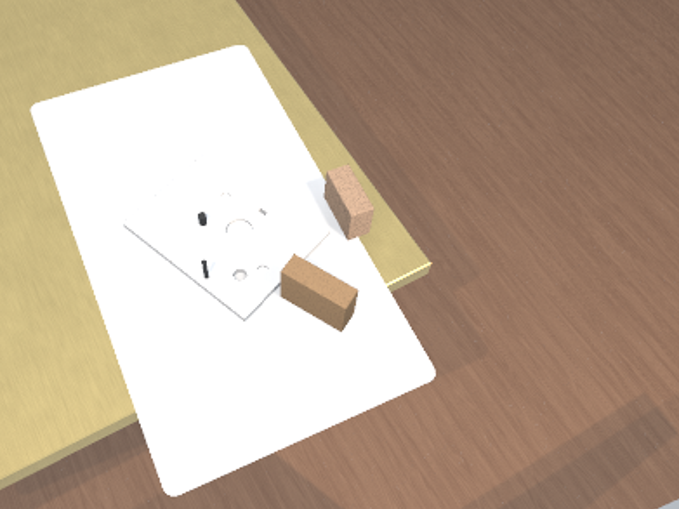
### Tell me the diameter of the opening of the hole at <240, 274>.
1.7 centimeters

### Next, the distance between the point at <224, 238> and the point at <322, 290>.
16.0 centimeters

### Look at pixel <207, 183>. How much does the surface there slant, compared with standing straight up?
90°

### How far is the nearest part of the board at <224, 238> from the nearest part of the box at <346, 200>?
1.7 centimeters

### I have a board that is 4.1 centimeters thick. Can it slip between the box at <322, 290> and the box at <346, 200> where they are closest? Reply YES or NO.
YES

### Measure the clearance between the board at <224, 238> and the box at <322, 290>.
0.7 centimeters

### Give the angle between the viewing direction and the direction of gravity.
31°

